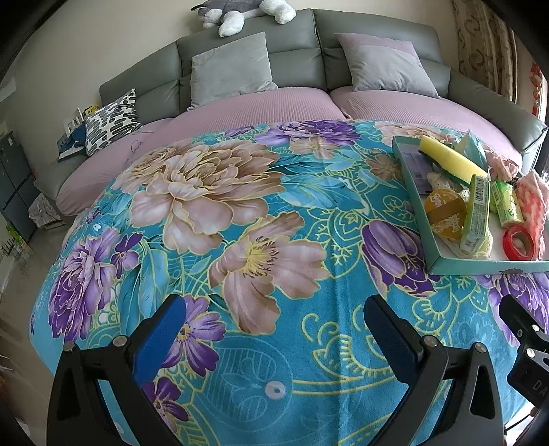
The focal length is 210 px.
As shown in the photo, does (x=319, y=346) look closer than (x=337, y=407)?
No

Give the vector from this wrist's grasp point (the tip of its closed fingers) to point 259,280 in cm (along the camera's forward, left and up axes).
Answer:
(5.6, 1.2, -0.5)

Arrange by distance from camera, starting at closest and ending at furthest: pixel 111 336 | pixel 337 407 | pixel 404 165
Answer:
pixel 337 407
pixel 111 336
pixel 404 165

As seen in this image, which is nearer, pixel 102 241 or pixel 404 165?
pixel 404 165

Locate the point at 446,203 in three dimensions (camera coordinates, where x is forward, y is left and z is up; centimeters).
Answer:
(15.8, -17.5, 3.3)

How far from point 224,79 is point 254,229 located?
33.50 inches

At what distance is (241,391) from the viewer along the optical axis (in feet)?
0.40

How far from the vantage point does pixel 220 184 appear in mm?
296

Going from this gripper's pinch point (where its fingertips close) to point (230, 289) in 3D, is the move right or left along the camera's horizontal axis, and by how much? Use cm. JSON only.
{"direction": "left", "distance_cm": 3.9}

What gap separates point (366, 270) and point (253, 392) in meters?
0.14

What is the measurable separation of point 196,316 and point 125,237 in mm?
187

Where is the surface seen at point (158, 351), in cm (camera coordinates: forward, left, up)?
(6.8, 4.8, -4.8)

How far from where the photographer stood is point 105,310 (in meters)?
0.18

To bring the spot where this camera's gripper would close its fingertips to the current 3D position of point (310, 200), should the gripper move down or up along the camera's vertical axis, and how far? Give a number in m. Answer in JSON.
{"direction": "up", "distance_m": 0.077}

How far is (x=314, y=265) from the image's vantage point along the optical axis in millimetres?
189

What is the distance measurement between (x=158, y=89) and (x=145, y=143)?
641 mm

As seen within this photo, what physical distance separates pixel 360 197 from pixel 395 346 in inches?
7.78

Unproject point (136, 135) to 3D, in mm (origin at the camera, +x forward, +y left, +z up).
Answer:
(771, 662, 486)

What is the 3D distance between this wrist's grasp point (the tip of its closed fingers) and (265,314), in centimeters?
4.4

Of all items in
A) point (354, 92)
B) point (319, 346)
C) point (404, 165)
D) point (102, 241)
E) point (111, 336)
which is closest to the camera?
point (319, 346)

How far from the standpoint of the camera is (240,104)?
2.035 ft

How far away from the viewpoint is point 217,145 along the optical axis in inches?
15.70

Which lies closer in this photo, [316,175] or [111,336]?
[111,336]

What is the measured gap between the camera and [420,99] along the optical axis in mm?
511

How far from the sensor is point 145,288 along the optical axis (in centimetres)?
19.7

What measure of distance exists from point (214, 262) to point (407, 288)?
18.6 cm

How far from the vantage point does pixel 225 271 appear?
197 millimetres
